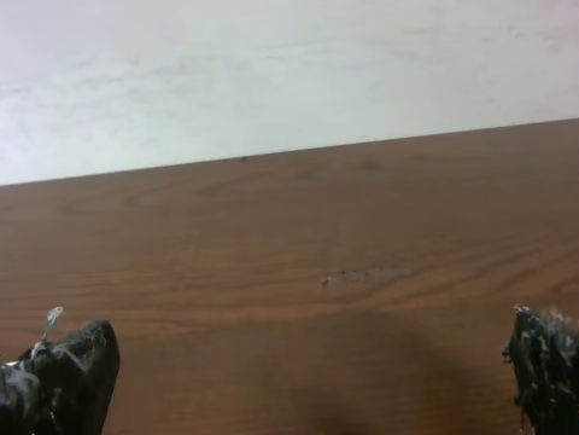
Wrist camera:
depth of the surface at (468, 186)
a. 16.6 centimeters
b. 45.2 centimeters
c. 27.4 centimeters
b.
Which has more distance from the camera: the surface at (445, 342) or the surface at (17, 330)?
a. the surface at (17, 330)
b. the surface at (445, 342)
a.
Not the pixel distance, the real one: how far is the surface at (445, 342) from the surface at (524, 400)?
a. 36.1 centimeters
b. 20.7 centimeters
b.
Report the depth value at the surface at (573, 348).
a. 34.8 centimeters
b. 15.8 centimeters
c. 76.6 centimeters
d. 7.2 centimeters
d.
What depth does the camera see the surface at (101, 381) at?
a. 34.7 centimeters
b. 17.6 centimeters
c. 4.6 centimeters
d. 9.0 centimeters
d.
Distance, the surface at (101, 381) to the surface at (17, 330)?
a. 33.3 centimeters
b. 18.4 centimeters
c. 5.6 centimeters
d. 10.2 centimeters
a.
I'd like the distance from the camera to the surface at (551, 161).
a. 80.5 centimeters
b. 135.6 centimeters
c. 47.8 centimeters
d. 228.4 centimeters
c.
